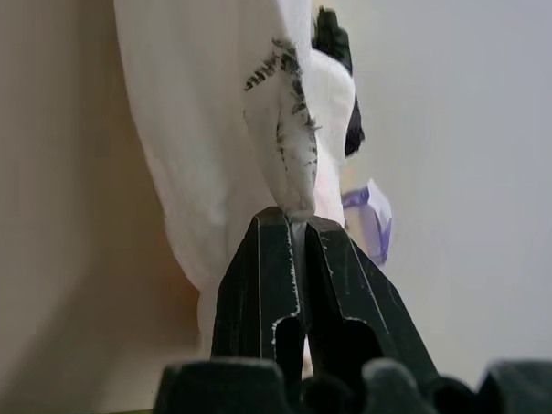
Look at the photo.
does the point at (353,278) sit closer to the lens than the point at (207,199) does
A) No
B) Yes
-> B
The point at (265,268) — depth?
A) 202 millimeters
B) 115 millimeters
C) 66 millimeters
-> C
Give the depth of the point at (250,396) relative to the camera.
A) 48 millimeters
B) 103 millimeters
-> A
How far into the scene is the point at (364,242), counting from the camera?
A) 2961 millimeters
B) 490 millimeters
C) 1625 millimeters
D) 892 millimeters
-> B
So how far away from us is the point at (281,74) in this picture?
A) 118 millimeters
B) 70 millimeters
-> B
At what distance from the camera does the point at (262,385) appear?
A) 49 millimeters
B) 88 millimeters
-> A
